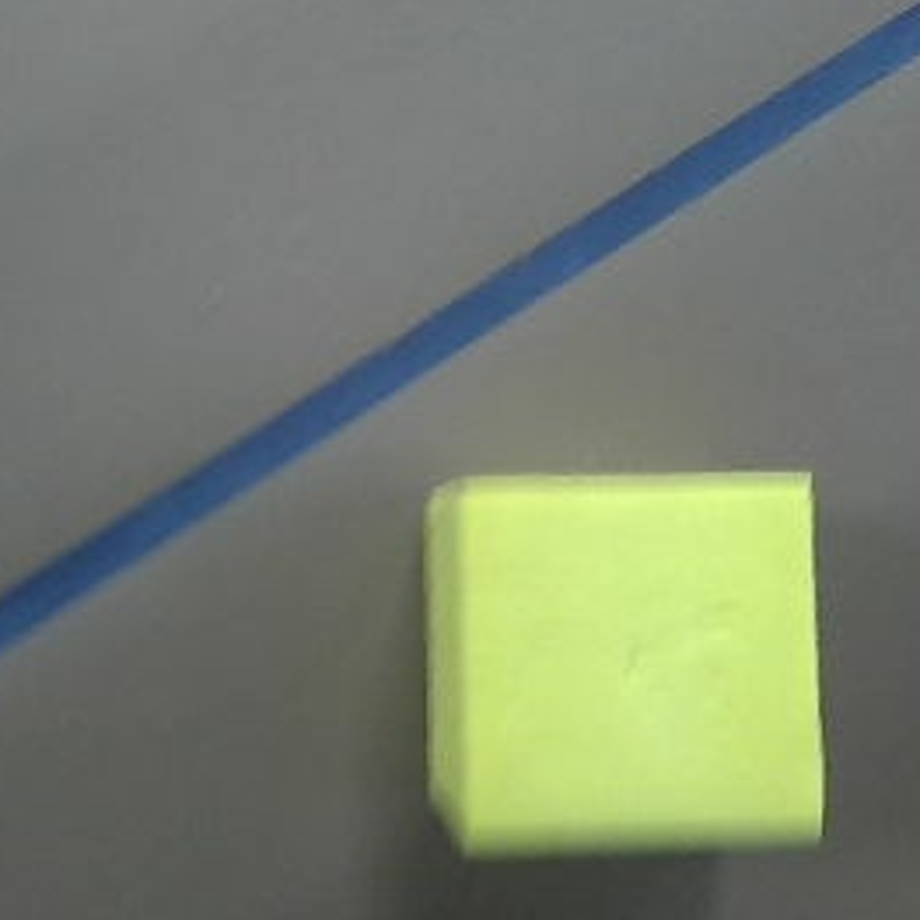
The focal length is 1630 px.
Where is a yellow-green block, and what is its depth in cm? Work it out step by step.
Position in the image: (613, 617)
Edges: (621, 479), (626, 849)
Size in pixels = √((626 - 621)² + (849 - 479)²) = 370 px
Physical size ≈ 6.3 cm
Depth = focal length × physical size / size in pixels = 1630 × 6.3 / 370 = 27.8 cm
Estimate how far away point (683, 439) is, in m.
0.35
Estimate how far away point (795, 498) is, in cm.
28.4
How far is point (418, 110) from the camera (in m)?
0.35
